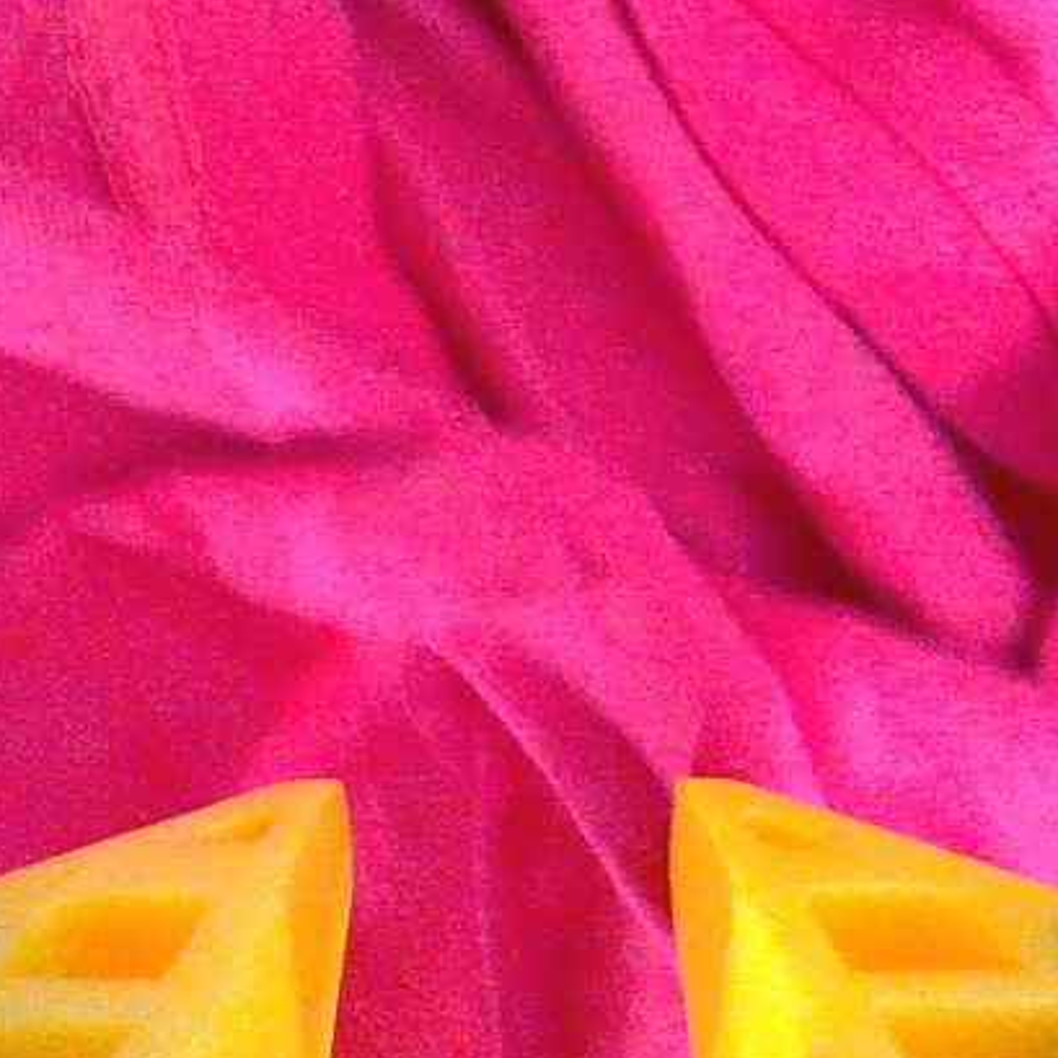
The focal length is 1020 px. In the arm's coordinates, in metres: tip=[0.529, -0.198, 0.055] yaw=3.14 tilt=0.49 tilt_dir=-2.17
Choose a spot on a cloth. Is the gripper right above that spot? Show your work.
Cloth: pixel (513, 334)
Where the gripper would land: (442, 741)
Error right in the image ≈ 0.009 m
Error up in the image ≈ 0.048 m
Image right, in the arm's axes = (cos(yaw), sin(yaw)) = (cos(3.14), sin(3.14)) = (-1.000, 0.002)
Image up, in the arm's axes = (-sin(yaw), cos(yaw)) = (-0.002, -1.000)
Move = error right × image right + error up × image up = 0.009 × (-1.000, 0.002) + 0.048 × (-0.002, -1.000) = (-0.009, -0.048) m
Goal = tip + move = (0.529, -0.198) + (-0.009, -0.048) = (0.520, -0.246) m
Distance to move = √((-0.009)² + (-0.048)²) = 0.049 m
Lined up (within 0.02 m)? 0.049 ≥ 0.02, so no
